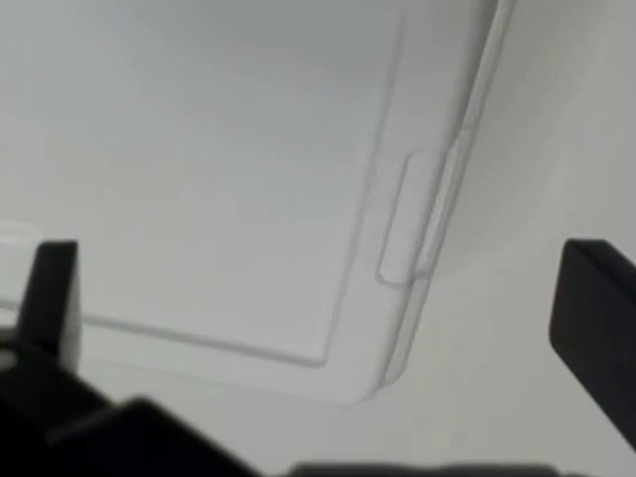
- how far away is the point at x=131, y=149 from the container at x=399, y=334
Report lengths in centimetres. Round it. Answer "None" if you can't see it.
= 13
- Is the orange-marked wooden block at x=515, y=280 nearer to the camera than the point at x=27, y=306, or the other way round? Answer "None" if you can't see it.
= None
- Locate the lid and estimate the distance from the camera (centimetres). Answer "None" if you can't see it.
= x=9, y=97, 30 cm
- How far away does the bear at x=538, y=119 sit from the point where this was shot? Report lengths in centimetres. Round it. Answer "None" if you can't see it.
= None
